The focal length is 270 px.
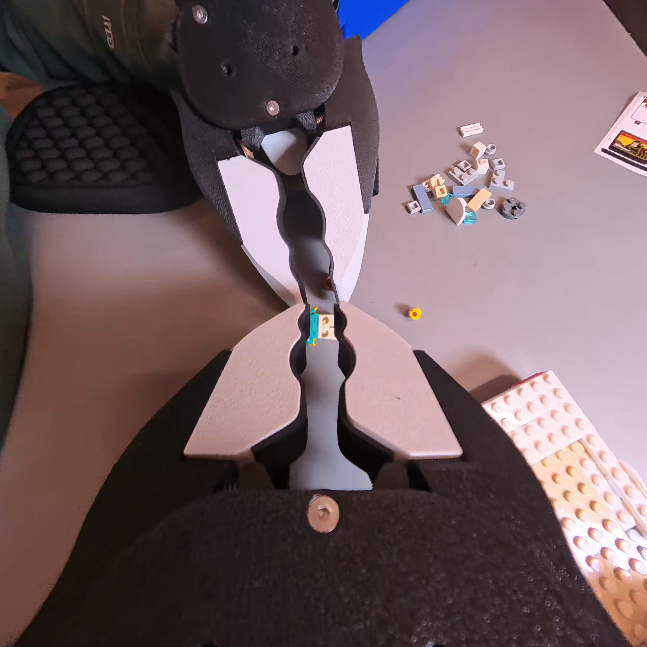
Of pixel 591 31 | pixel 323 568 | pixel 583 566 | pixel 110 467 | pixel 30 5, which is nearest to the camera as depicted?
pixel 323 568

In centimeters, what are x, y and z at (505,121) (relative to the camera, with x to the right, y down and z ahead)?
(15.1, -16.7, 22.5)

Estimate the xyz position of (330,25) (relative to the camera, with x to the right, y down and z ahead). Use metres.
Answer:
(0.003, -0.125, 0.114)

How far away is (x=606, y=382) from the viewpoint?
0.160m

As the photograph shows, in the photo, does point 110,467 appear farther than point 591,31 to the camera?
No

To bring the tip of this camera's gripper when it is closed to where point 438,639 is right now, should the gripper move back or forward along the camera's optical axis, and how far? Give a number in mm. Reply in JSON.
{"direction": "back", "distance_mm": 107}

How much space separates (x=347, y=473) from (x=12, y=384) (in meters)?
0.222

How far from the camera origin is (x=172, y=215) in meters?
0.216

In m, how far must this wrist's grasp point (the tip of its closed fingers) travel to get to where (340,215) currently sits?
0.050

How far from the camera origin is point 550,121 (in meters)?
0.222

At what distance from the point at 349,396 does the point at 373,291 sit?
0.392 feet

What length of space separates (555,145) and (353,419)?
28.0 cm

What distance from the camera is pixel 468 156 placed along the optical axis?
21.6cm

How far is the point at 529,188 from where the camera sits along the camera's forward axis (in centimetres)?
20.4

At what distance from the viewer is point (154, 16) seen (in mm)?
179

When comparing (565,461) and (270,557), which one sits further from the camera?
(565,461)

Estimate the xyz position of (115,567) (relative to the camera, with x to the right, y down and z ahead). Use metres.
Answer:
(-0.033, 0.039, 0.043)

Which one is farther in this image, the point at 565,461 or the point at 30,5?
the point at 30,5

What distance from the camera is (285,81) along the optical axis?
120 millimetres

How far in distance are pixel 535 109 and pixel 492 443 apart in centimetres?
29.7

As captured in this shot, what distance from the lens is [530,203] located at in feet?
0.656

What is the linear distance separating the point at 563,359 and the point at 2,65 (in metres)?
0.515

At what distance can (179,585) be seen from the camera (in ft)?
0.135

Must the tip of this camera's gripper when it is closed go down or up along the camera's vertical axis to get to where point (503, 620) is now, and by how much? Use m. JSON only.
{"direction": "down", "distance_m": 0.050}

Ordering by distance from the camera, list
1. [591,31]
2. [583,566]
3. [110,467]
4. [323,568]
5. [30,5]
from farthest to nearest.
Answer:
[591,31] → [30,5] → [110,467] → [583,566] → [323,568]

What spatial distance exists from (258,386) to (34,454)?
0.189 metres

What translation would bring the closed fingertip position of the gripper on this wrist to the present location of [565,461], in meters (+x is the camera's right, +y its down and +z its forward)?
(0.118, 0.076, -0.012)
